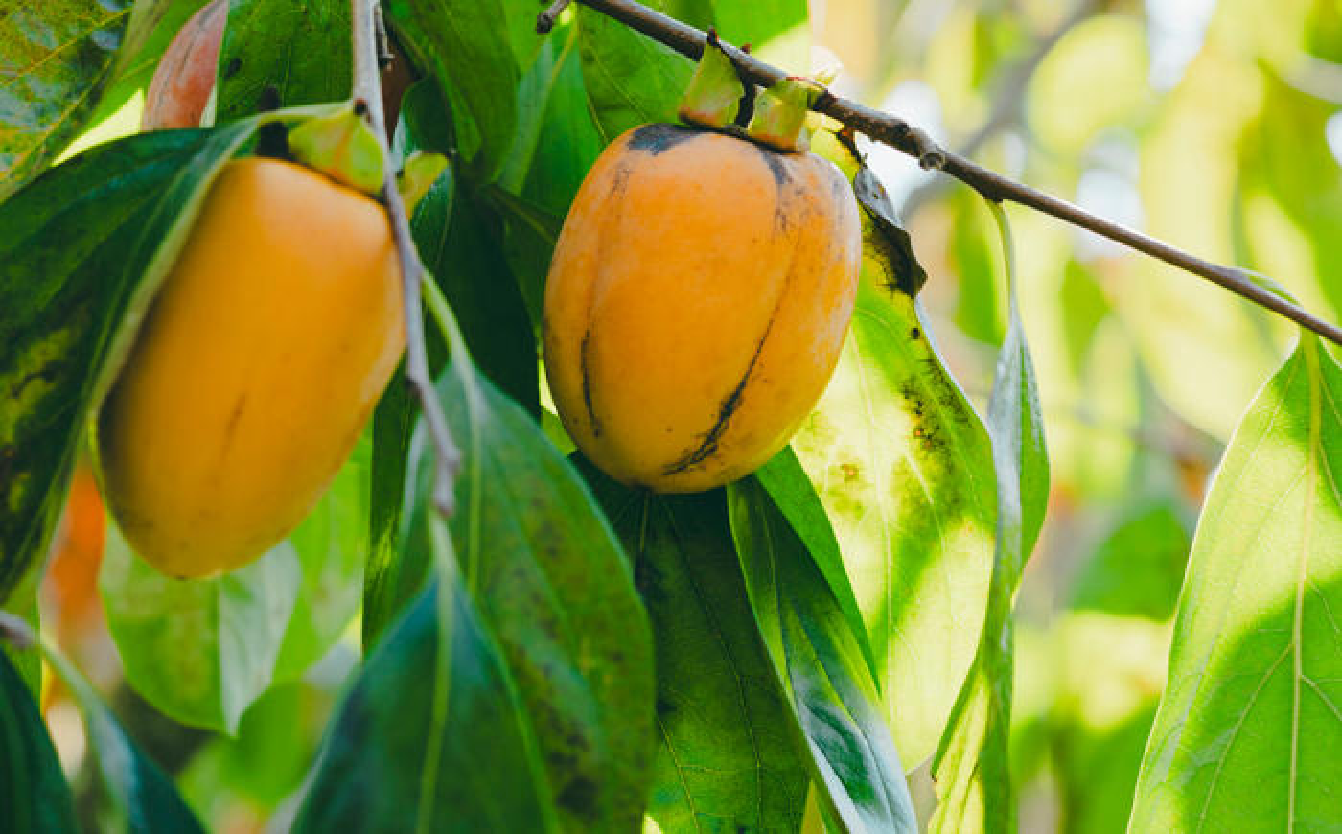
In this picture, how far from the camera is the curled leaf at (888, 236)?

I'd estimate 317 millimetres.

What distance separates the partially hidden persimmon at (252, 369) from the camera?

Roughly 233 millimetres.

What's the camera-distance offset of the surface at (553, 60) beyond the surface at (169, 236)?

The surface at (553, 60) is farther by 149 millimetres.

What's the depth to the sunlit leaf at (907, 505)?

Maybe 337 millimetres.

